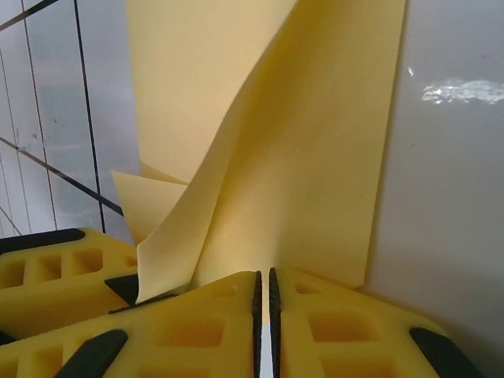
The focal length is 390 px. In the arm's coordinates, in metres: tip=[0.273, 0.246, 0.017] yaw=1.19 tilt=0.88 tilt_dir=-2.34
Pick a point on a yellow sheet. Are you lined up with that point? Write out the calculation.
Yellow sheet: pixel (279, 192)
Spot straight below the gripper: (284, 281)
Error right in the picture ≈ 0.000 m
Error up in the picture ≈ 0.024 m
Picture right, in the arm's axes = (cos(yaw), sin(yaw)) = (cos(1.19), sin(1.19)) = (0.372, 0.928)
Picture up, in the arm's axes = (-sin(yaw), cos(yaw)) = (-0.928, 0.372)
Move = error right × picture right + error up × picture up = 0.000 × (0.372, 0.928) + 0.024 × (-0.928, 0.372) = (-0.022, 0.009) m
Target = tip + move = (0.273, 0.246) + (-0.022, 0.009) = (0.251, 0.255) m
Length of the move = √((-0.022)² + 0.009²) = 0.024 m
Lined up (within 0.02 m)? 0.024 ≥ 0.02, so no
